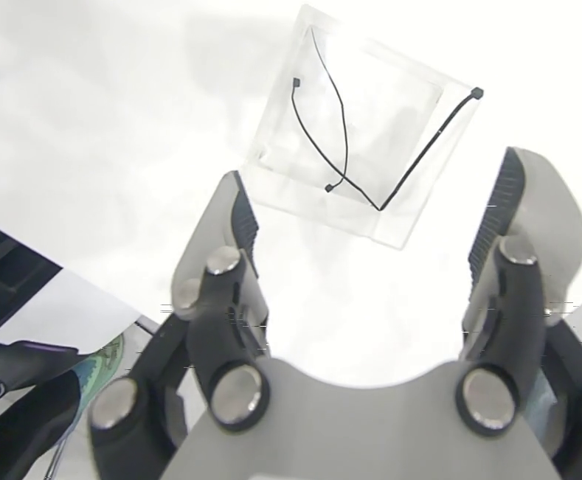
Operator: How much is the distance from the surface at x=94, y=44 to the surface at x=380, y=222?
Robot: Around 18.7 centimetres.
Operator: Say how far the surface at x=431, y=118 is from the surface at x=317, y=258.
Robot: Around 12.0 centimetres.
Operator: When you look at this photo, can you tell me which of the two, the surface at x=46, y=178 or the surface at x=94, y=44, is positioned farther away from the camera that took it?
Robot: The surface at x=46, y=178.
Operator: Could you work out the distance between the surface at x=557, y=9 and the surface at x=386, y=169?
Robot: Around 14.0 centimetres.
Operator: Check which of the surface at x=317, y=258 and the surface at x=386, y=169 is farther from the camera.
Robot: The surface at x=317, y=258.
